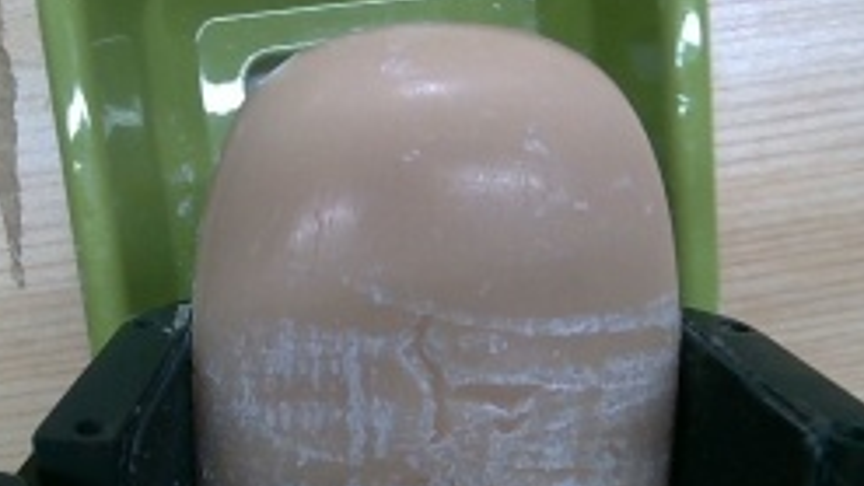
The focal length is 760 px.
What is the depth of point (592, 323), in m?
0.080
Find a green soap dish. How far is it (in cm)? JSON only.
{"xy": [180, 5], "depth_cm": 12.6}
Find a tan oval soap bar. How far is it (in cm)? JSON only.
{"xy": [438, 284], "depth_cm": 7.6}
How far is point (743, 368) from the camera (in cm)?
7.9
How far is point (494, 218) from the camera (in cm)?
7.6
